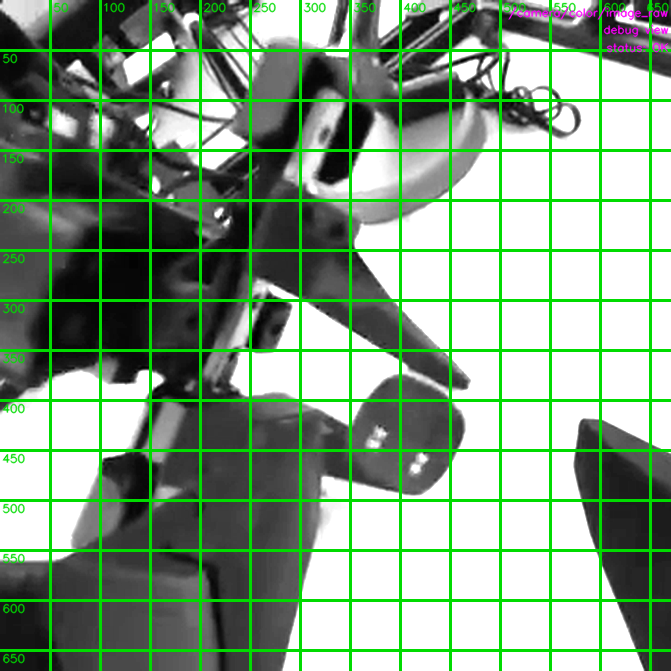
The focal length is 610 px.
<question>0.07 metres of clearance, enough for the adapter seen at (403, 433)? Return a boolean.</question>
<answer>true</answer>
